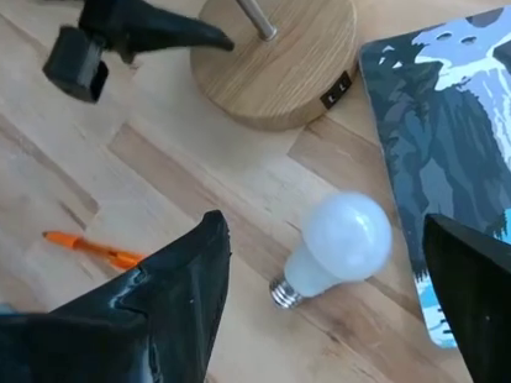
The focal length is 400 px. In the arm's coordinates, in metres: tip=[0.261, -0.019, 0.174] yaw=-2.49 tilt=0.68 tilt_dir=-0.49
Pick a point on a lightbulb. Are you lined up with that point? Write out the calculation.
Lightbulb: pixel (341, 253)
Spot straight below the gripper: (385, 248)
Gap right in the picture ~ -0.024 m
Gap up in the picture ~ -0.003 m
Picture right, in the arm's axes = (cos(yaw), sin(yaw)) = (cos(-2.49), sin(-2.49)) = (-0.795, -0.606)
Picture up, in the arm's axes = (-sin(yaw), cos(yaw)) = (0.606, -0.795)
Move = gap right * picture right + gap up * picture up = -0.024 * (-0.795, -0.606) + (-0.003) * (0.606, -0.795) = (0.017, 0.017) m
New position = tip + move = (0.261, -0.019) + (0.017, 0.017) = (0.278, -0.002) m
Length of the move = sqrt(0.017**2 + 0.017**2) = 0.024 m
Lined up (within 0.02 m)? 0.024 >= 0.02, so no
